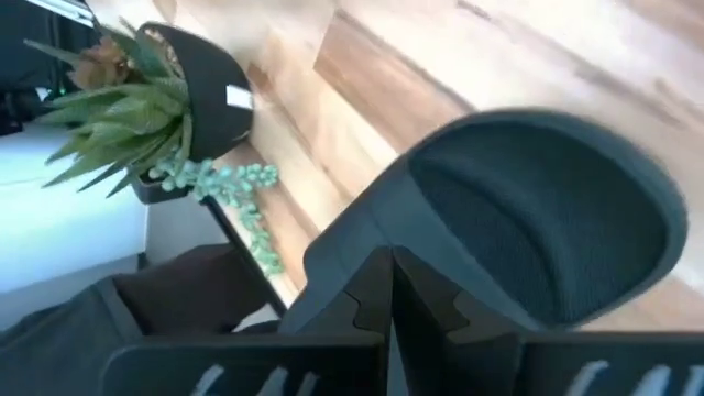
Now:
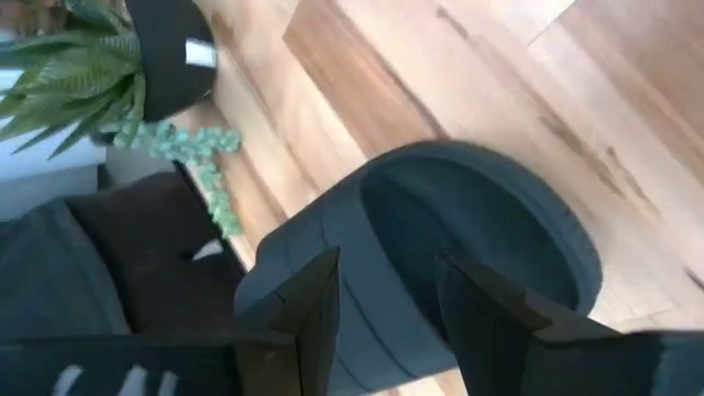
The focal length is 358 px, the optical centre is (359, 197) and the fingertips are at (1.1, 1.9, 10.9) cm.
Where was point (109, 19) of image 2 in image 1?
[163, 66]
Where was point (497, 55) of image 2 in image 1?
[521, 25]
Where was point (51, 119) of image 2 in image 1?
[110, 160]
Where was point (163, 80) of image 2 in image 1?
[207, 117]
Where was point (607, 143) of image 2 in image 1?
[652, 75]
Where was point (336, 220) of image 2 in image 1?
[388, 205]
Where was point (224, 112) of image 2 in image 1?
[262, 152]
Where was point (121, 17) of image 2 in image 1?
[173, 66]
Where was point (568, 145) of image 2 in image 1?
[609, 90]
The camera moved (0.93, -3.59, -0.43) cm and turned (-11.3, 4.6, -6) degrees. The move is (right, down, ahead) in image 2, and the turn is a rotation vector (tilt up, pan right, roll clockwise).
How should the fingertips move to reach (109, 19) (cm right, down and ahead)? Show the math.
In image 1: (163, 66)
Lens distortion: small
Corrected for the turn = (163, 66) rotated by (11.3, -4.6, 6) degrees = (121, -57)
Parallax in y = -57 − 19 = -76 px
Pixels from centre = -57 − 197 = -254 px
Depth = (focal length × move down − pixels from centre × move ahead) ÷ parallax = (358 × (-3.59) − (-254) × (-0.43)) ÷ (-76) = (-1285.22 − 109.22) ÷ (-76) = -1394.44 ÷ (-76) = 18.3 cm
Right of the camera ≈ -13.0 cm
Down from the camera ≈ -9.2 cm
Offset = (right, down, depth) − fingertips = (-13.0, -9.2, 18.3) − (1.1, 1.9, 10.9) = (-14.1, -11.1, 7.4) cm
Between the fingers? no
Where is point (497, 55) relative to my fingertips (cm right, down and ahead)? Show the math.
In image 1: (521, 25)
Lens distortion: small
Corrected for the turn = (521, 25) rotated by (11.3, -4.6, 6) degrees = (526, -44)
Parallax in y = -44 − 55 = -99 px
Pixels from centre = -44 − 197 = -241 px
Depth = (focal length × move down − pixels from centre × move ahead) ÷ parallax = (358 × (-3.59) − (-241) × (-0.43)) ÷ (-99) = (-1285.22 − 103.63) ÷ (-99) = -1388.85 ÷ (-99) = 14.0 cm
Right of the camera = (x − centre x) × depth ÷ focal length = (497 − 359) × 14.0 ÷ 358 = 5.4 cm
Down from the camera = (y − centre y) × depth ÷ focal length = (55 − 197) × 14.0 ÷ 358 = -5.6 cm
Offset = (right, down, depth) − fingertips = (5.4, -5.6, 14.0) − (1.1, 1.9, 10.9) = (4.3, -7.5, 3.1) cm
Between the fingers? no
